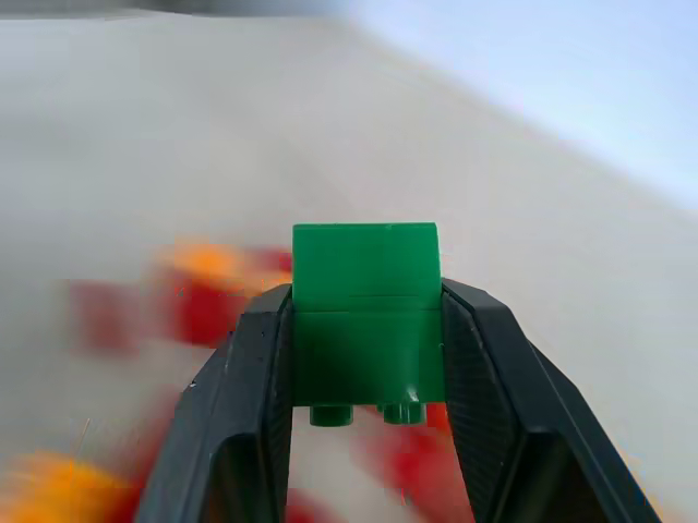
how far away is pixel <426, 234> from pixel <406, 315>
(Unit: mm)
The distance is about 19 millimeters.
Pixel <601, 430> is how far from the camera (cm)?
Looks like 5.9 centimeters.
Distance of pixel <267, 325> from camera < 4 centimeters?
no
